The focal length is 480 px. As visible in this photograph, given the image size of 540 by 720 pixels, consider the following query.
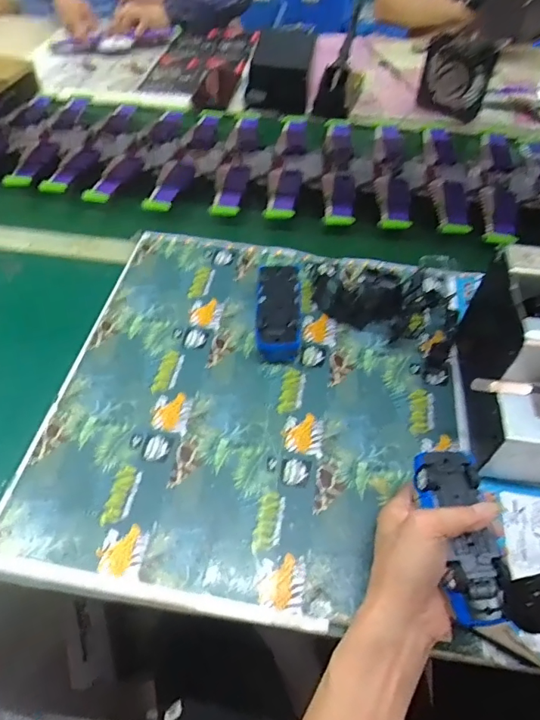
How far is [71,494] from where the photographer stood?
17.81 inches

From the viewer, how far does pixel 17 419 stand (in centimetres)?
50.2

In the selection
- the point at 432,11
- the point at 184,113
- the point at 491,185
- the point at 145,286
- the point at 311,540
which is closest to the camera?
the point at 311,540

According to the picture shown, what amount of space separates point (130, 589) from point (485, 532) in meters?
0.294

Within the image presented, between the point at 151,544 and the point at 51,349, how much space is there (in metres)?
0.269

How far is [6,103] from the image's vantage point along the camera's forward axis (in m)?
0.881

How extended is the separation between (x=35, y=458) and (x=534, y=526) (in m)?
0.481

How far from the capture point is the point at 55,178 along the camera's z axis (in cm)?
72.7

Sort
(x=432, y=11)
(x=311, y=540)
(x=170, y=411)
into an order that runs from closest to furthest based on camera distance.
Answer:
(x=311, y=540)
(x=170, y=411)
(x=432, y=11)

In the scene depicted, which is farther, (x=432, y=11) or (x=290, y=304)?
(x=432, y=11)

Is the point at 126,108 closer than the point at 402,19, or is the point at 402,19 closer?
the point at 126,108

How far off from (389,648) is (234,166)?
690mm

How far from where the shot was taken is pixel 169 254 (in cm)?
66.2

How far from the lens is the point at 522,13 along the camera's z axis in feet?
1.278

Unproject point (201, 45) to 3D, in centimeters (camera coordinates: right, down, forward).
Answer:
(-16.7, -76.9, 116.0)

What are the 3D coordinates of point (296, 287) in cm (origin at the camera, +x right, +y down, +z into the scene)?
(3.1, -8.8, 57.2)

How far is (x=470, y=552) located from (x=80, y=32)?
1.325 meters

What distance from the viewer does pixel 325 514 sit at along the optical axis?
17.51 inches

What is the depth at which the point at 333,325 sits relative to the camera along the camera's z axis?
0.593 meters

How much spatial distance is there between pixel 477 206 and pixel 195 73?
69.1 centimetres

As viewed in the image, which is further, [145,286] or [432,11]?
[432,11]

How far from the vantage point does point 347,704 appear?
318 millimetres

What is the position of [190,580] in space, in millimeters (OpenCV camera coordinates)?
(-68, 189, 407)
